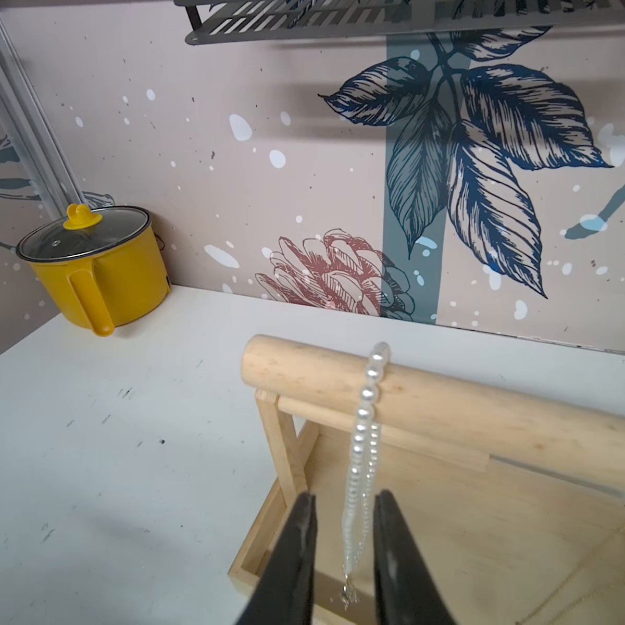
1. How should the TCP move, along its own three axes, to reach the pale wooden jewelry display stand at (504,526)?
137 mm right; 204 mm down; 131 mm forward
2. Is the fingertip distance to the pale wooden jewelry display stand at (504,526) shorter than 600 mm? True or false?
True
